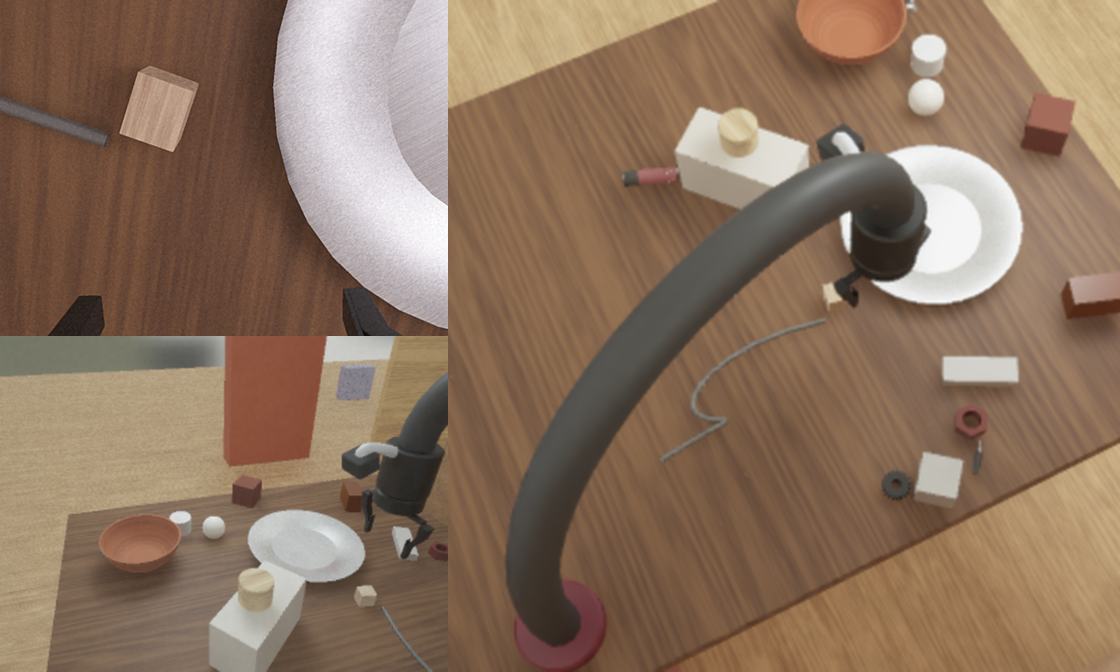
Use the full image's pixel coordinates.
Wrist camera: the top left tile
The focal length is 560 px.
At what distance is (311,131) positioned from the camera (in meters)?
0.207

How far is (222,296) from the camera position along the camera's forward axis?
244 mm

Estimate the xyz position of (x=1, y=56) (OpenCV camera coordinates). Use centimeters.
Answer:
(-8.6, -4.3, 22.0)

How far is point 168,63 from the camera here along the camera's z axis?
217mm

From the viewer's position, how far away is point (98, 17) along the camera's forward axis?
0.214 meters

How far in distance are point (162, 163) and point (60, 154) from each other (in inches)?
1.64

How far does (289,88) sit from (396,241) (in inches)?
3.01

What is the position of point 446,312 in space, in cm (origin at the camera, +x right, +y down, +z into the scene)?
(9.1, 5.9, 22.3)

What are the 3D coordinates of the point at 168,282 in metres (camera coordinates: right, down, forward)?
(-0.024, 0.050, 0.243)

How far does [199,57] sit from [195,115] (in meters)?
0.022

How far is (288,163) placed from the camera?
0.683 feet

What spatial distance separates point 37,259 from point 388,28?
172 millimetres

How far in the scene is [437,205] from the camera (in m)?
0.223

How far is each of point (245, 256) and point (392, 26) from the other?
0.111 meters

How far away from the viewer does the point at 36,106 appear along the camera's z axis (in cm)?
22.5

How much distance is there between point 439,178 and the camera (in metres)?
0.220

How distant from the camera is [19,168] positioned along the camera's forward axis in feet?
0.762
